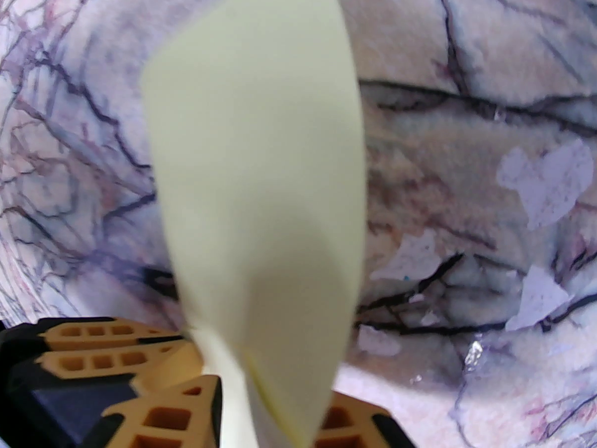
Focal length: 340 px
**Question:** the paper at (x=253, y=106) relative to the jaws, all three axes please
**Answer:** 0 centimetres to the left; 6 centimetres up; 5 centimetres forward

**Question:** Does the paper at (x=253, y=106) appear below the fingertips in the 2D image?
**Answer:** no

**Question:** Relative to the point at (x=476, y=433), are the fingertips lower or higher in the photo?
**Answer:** higher

